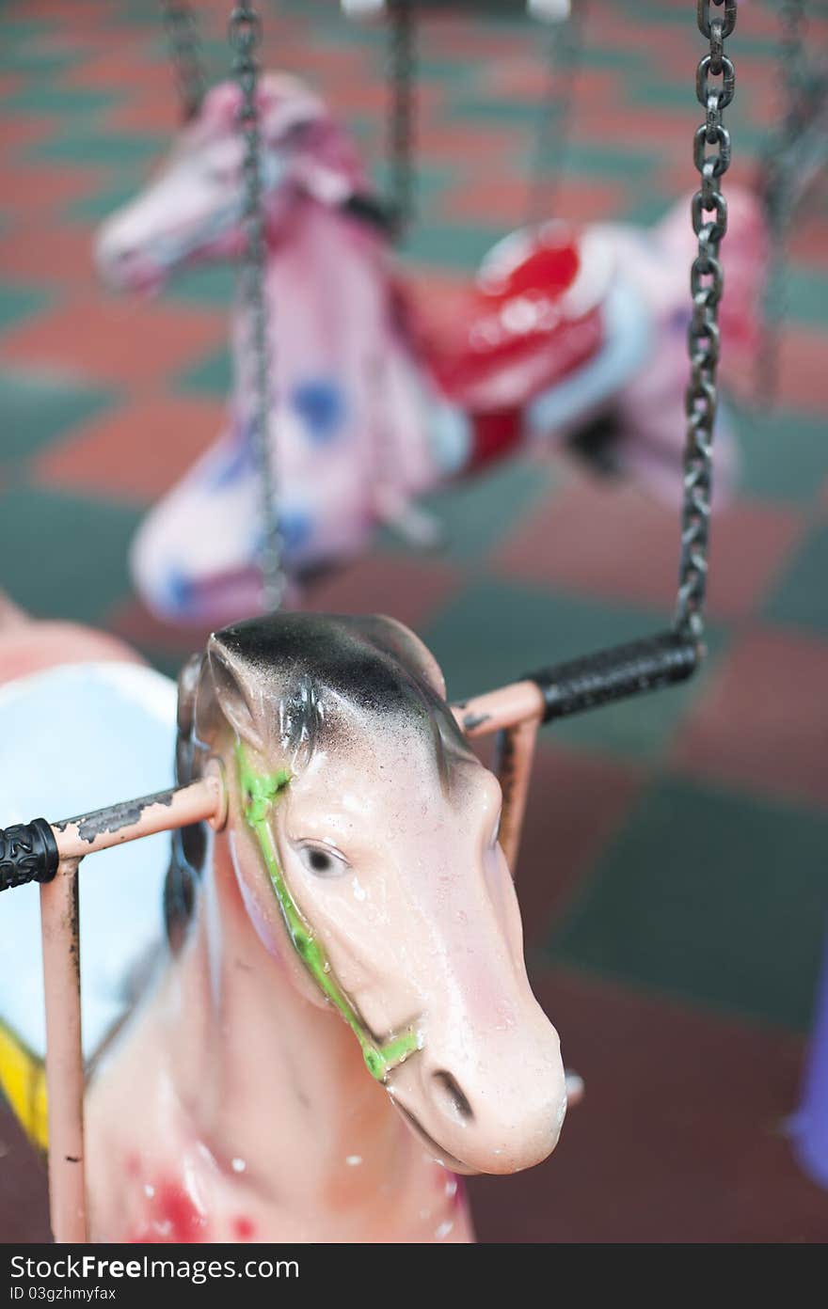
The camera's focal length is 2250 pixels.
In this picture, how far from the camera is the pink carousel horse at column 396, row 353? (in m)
2.742 m
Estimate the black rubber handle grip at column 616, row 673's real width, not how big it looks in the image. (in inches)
1.3 in
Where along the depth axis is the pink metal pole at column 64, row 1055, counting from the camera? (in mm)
1305 mm
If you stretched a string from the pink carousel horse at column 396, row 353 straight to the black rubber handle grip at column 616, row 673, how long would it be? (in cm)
138.5 cm
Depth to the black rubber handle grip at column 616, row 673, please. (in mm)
1419 mm
